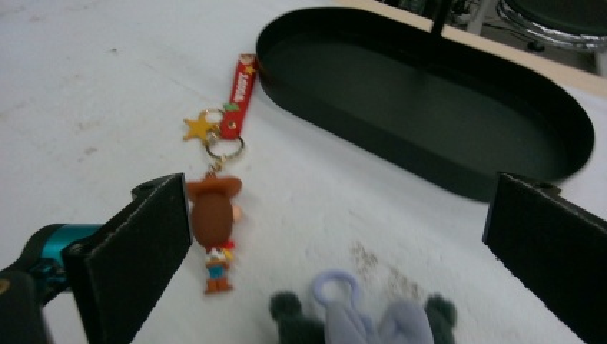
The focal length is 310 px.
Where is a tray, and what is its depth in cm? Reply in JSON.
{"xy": [443, 108], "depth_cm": 28.8}
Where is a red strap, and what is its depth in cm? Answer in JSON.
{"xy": [245, 75], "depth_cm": 29.1}
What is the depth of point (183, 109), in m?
0.28
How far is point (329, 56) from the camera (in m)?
0.33
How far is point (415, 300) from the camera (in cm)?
18.4
